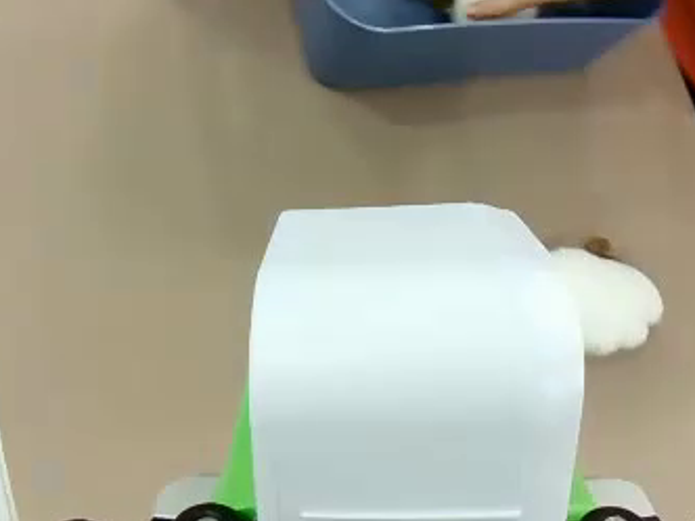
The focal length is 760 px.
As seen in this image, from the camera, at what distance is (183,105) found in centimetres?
51.0

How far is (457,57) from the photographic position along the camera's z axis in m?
0.521

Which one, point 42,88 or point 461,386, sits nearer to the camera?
point 461,386

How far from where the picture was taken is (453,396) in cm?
9.5

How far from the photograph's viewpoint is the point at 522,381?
3.73 inches

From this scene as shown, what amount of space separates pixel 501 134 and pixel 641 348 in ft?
0.645

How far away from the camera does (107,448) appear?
1.441ft

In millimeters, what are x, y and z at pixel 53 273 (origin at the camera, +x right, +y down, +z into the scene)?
(-187, 9, 459)

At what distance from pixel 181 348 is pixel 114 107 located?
171 millimetres

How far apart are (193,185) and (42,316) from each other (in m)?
0.132

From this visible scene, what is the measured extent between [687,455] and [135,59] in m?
0.507

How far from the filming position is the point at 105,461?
17.20 inches

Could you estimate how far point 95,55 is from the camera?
1.653ft

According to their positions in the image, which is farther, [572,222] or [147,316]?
[572,222]

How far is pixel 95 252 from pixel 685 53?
2.072 feet

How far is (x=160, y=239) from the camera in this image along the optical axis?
18.98 inches

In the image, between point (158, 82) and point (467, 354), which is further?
point (158, 82)

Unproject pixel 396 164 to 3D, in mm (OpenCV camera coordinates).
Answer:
(35, -69, 539)

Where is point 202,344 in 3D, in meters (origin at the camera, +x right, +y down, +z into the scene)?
(-0.091, 0.053, 0.471)

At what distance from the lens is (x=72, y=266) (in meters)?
0.463

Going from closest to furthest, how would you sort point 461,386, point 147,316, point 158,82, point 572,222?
point 461,386 → point 147,316 → point 158,82 → point 572,222

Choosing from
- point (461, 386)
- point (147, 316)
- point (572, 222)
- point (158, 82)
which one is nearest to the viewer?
point (461, 386)

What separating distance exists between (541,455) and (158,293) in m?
0.403
